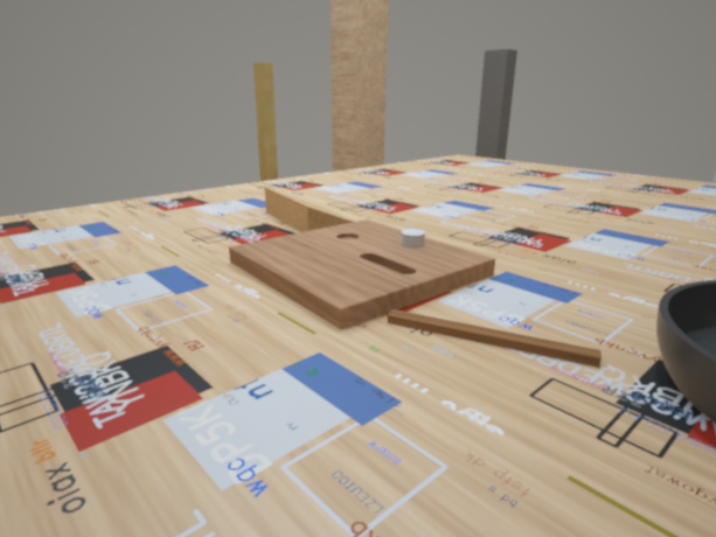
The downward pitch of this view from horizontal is 20 deg.
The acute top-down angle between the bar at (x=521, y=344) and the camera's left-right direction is 25 deg.
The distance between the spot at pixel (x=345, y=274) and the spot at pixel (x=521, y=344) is 4.4 in.
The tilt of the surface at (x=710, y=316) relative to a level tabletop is 68 deg.
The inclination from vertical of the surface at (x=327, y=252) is 90 deg.
